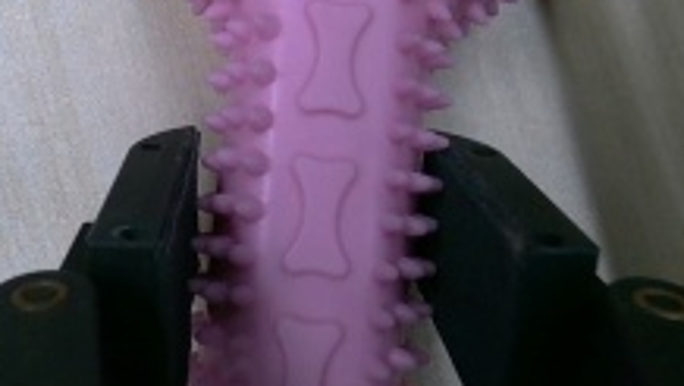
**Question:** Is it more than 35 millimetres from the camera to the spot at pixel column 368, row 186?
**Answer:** Yes

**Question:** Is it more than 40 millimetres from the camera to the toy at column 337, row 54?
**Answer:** Yes

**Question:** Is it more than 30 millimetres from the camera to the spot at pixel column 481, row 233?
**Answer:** Yes

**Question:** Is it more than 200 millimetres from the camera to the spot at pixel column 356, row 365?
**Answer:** No

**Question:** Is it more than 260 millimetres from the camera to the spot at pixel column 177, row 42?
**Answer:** No

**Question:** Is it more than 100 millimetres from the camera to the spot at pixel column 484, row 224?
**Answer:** No

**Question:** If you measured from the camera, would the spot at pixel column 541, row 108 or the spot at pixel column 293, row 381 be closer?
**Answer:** spot at pixel column 293, row 381

